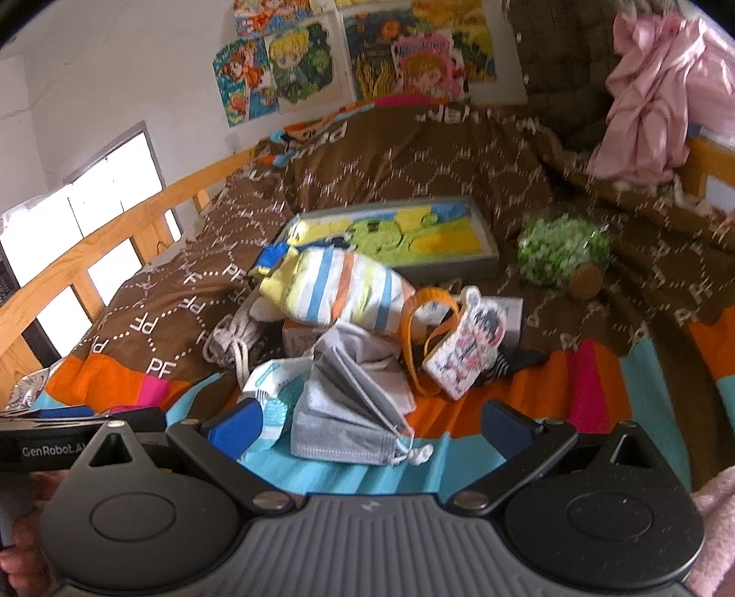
Operator: How far are the orange strap located at (x=406, y=334) and the green jar located at (x=562, y=250) from each other?
Robot: 9.6 in
Operator: What depth would a depth sensor at the camera report for the masks located at (x=348, y=413)?
Robot: 9.8 in
Operator: Depth reading at the green jar located at (x=562, y=250)?
Robot: 14.7 in
Operator: Please compare the spot at (x=627, y=160) and the spot at (x=360, y=291) and say which is nearer to the camera.
Robot: The spot at (x=360, y=291)
Operator: Is the spot at (x=581, y=315) or the spot at (x=648, y=362) the nearer one?
Robot: The spot at (x=648, y=362)
Operator: depth from camera for the orange strap located at (x=406, y=334)
Robot: 11.7 in
